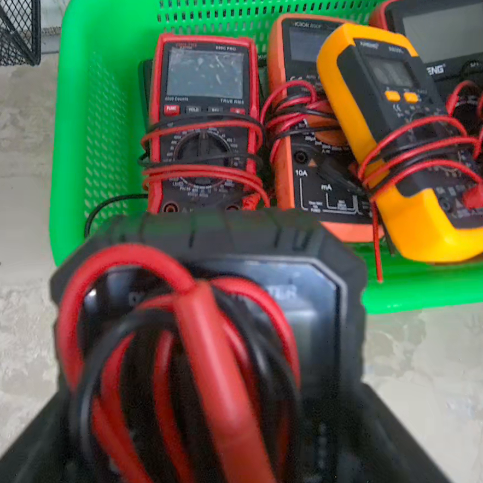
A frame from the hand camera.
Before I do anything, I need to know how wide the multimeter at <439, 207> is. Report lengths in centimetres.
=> 5.6 centimeters.
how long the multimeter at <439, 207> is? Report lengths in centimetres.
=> 13.9 centimeters.
